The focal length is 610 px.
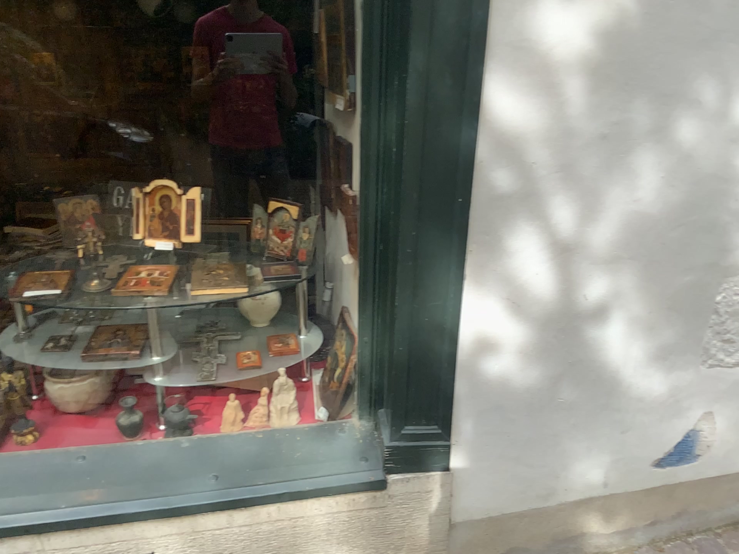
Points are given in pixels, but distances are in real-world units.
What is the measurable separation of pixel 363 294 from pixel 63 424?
90 cm

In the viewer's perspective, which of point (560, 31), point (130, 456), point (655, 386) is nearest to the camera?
point (560, 31)

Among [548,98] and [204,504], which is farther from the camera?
[204,504]

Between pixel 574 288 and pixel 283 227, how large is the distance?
0.85m

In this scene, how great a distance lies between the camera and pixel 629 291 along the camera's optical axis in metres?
1.51

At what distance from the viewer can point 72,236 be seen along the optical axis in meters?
1.81

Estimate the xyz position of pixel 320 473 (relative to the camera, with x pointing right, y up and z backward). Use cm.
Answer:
(-11, -49, -152)

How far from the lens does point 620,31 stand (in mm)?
1263

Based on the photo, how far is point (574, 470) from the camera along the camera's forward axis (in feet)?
5.53

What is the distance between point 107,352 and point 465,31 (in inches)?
46.8

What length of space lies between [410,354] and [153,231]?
0.88 meters

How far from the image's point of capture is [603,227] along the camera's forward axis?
1426 mm

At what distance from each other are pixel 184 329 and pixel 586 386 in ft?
3.78

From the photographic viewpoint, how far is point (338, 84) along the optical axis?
145 centimetres

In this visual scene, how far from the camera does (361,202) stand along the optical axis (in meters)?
1.55

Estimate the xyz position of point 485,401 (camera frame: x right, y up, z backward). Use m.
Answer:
(0.30, -0.31, -1.53)

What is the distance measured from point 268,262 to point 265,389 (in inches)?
15.7

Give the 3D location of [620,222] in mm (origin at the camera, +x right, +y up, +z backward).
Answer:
(601, 129, -1430)

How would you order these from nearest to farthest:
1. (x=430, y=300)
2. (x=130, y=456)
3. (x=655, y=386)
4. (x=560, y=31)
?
(x=560, y=31)
(x=430, y=300)
(x=130, y=456)
(x=655, y=386)

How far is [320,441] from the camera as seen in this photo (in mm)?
1626

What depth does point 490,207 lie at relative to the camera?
1350 mm

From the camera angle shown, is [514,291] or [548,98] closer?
[548,98]

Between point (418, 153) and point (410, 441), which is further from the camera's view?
point (410, 441)
